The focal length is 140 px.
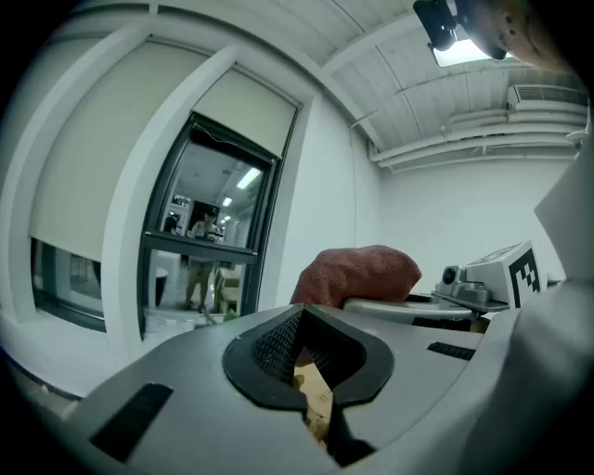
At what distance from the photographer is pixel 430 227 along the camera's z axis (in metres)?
1.332

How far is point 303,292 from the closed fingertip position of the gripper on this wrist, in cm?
1.1

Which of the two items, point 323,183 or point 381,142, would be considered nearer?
point 323,183

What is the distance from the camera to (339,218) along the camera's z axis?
44.49 inches

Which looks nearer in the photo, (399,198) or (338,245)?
(338,245)

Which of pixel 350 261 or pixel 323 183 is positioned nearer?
pixel 350 261

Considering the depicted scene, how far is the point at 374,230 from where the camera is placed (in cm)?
160.1

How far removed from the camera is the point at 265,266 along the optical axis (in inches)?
36.74

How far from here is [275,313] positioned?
0.306 ft

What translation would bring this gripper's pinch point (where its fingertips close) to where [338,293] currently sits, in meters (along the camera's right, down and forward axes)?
(0.023, -0.007, -0.003)

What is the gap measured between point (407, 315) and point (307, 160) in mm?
1035

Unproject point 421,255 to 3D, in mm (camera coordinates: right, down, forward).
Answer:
(1444, 219, 1355)

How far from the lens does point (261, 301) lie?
89.7cm

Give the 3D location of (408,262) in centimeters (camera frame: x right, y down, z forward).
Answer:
(8.8, 2.0, 9.7)

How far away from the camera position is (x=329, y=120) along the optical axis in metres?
1.132

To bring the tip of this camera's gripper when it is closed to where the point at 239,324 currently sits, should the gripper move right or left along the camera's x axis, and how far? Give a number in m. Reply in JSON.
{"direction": "left", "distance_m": 0.042}

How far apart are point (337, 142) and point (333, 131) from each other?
4.86 inches

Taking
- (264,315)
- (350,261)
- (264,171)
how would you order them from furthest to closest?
(264,171) > (350,261) > (264,315)

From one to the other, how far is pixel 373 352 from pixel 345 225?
121.0 centimetres

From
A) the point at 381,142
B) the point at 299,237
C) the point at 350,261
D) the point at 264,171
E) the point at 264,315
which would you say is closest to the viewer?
the point at 264,315

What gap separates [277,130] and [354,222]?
1062mm

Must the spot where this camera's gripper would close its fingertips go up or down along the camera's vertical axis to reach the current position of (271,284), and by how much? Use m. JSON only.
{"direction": "down", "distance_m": 0.238}

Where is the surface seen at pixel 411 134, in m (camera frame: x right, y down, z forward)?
(1.473, -1.366, 1.310)

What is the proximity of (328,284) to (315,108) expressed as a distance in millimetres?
1504

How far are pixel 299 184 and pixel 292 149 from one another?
37.2 cm

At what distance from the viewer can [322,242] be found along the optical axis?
0.996m

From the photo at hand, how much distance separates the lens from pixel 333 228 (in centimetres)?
107.9
